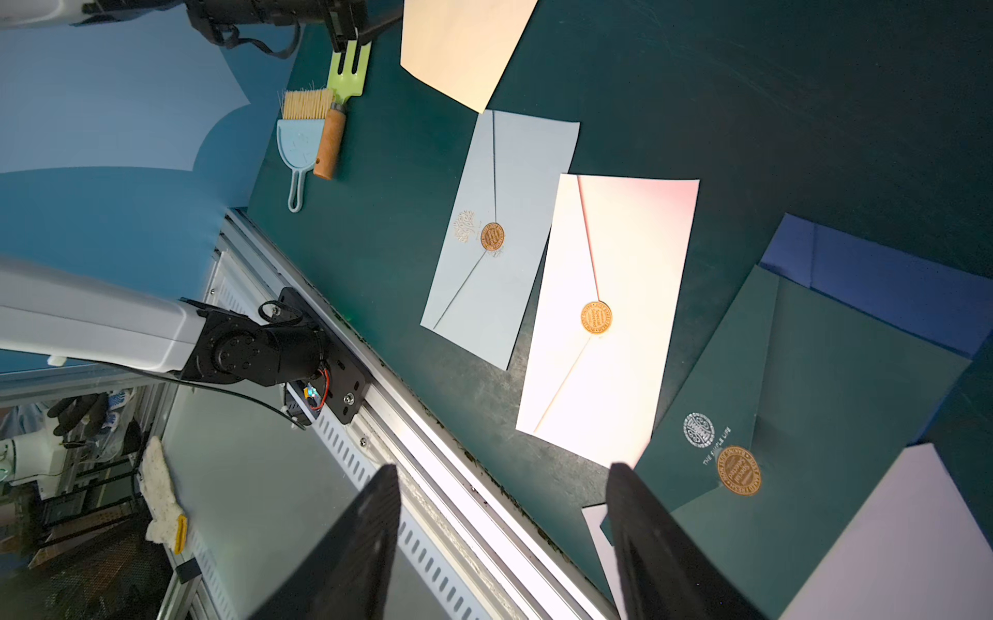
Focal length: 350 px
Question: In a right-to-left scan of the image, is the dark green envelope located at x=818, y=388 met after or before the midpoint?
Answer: before

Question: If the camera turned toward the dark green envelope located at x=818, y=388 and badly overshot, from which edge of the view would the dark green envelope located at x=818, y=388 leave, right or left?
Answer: left

